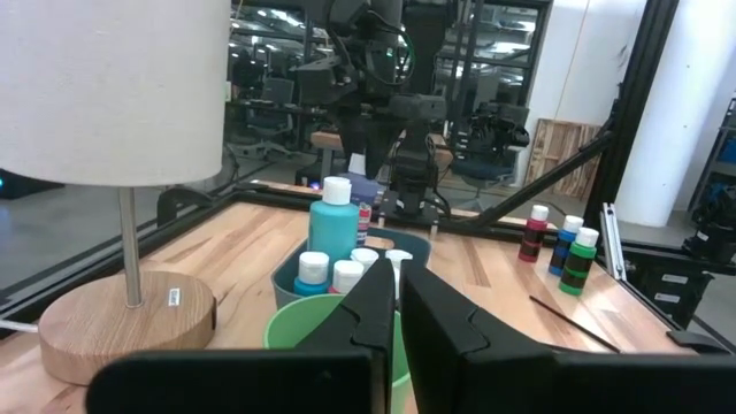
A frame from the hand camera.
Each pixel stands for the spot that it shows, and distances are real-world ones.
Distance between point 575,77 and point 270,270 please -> 3824 mm
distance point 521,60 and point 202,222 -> 3640 mm
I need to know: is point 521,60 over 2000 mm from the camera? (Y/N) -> Y
